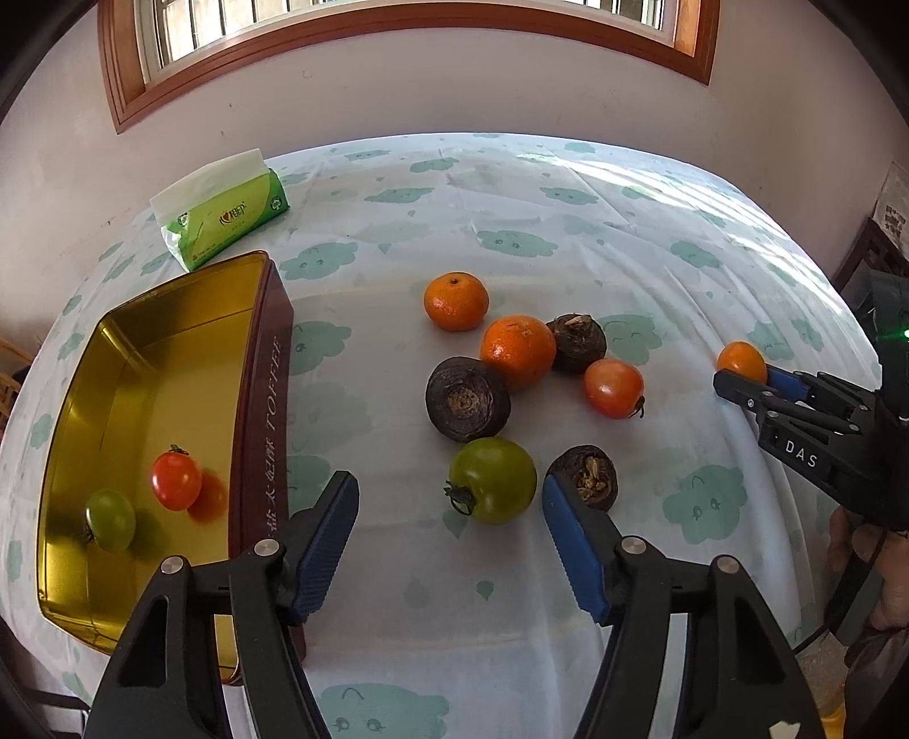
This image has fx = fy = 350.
Question: Suppose the red tomato located at (613, 386) is to be moved into the green tissue pack's column of the photo. Is the needed shift toward the left?
Answer: Yes

Question: Rejecting the object shown higher in the frame, which of the red tomato located at (613, 386) or the green tissue pack would be chosen?
Answer: The red tomato

Question: Pulled directly away from the camera, would the green tissue pack lead the way ahead of the green tomato located at (490, 476)?
Answer: Yes

Question: If depth keying removed only the more distant of the green tissue pack and the green tomato located at (490, 476), would the green tomato located at (490, 476) disappear from the picture?
Answer: No

Question: Which way would a fan aimed from the red tomato located at (613, 386) at the green tissue pack push the air, right or left as seen by the camera?
Answer: Left

